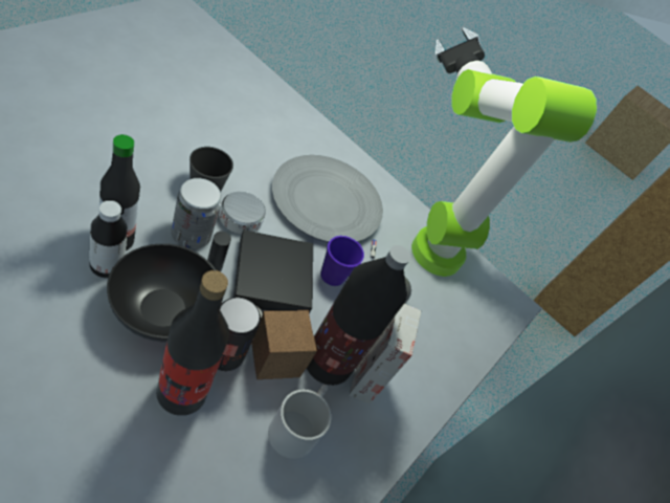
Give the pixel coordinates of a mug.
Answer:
[302,420]

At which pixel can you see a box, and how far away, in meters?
(283, 345), 0.910 meters

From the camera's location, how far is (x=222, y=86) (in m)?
1.380

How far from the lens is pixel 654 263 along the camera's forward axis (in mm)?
1952

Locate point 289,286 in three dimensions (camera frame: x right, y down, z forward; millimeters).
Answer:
(-80, 62, 1057)

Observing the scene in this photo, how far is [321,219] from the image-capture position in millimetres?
1221

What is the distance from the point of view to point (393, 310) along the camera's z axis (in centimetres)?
83.6

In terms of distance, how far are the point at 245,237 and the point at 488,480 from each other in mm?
593

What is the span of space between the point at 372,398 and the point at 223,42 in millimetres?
966

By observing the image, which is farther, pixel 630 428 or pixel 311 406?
pixel 311 406

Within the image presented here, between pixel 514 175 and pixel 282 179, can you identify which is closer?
pixel 514 175

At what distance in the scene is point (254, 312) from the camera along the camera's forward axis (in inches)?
35.27

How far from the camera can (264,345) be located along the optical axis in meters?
0.927

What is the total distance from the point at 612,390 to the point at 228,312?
0.547m

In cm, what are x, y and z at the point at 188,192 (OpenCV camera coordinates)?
(-24.4, -9.9, 100.4)

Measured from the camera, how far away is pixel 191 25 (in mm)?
1482

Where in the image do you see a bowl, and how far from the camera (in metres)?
[155, 287], 1.002 metres

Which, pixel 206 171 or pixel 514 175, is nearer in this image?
pixel 514 175

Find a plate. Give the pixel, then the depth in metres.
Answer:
(327, 197), 1.265 metres

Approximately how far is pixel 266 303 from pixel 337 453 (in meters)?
0.274

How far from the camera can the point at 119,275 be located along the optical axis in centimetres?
95.7
